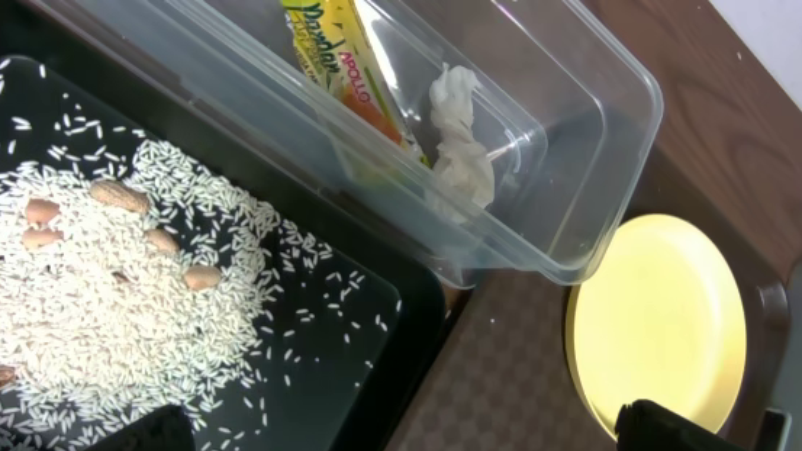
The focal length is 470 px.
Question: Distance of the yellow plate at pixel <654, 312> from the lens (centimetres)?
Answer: 37.9

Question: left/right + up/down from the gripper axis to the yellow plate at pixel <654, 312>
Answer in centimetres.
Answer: right 20.5, down 13.1

